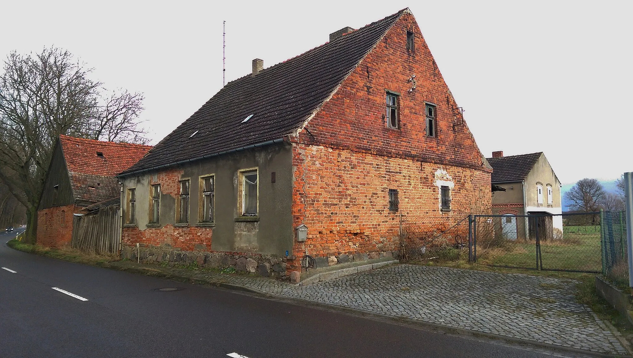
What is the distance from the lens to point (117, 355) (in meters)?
5.34

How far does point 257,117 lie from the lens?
47.4 ft

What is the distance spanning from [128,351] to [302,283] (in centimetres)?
564

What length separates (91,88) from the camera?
31.1 meters

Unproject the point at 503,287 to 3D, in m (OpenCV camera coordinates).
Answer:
(4.14, 2.40, 9.59)

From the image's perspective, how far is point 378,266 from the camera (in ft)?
41.3

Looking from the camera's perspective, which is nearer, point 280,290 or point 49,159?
point 280,290

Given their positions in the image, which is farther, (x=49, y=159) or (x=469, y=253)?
(x=49, y=159)

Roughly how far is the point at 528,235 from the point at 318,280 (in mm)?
19604

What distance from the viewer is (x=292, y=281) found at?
10867mm

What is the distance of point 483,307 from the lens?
26.1ft

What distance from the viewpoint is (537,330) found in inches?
253

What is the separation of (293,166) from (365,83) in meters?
4.03

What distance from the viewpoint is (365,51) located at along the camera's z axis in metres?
13.6

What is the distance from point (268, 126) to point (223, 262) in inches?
172

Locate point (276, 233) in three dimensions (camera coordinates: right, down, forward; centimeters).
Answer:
(-108, 146, 1159)

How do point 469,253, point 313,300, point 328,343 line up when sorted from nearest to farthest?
point 328,343 < point 313,300 < point 469,253

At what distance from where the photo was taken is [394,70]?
47.5 ft

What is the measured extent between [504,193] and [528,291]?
71.7ft

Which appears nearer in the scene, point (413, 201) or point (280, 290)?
point (280, 290)

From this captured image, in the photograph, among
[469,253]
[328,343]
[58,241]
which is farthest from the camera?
[58,241]

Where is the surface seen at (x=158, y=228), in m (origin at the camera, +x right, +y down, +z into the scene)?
(-6.16, 1.94, 16.94)

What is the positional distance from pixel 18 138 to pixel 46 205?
16.3ft
